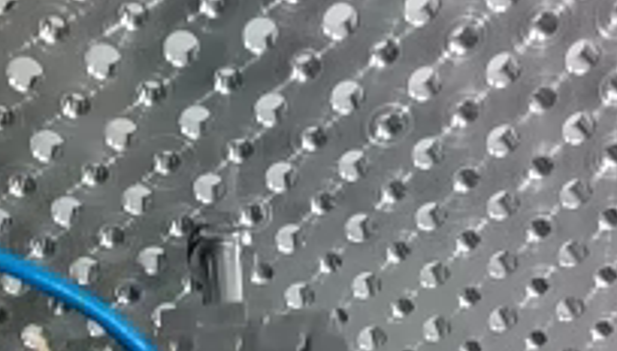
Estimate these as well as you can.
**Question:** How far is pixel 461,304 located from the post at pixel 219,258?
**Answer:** Roughly 78 millimetres.

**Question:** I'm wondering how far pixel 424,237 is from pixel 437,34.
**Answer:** I get 59 millimetres.

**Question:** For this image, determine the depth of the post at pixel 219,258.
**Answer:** The post at pixel 219,258 sits about 245 millimetres away.

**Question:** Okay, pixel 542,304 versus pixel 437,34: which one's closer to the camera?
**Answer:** Pixel 437,34 is in front.

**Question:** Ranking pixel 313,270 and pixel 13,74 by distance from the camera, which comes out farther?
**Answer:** Pixel 313,270.

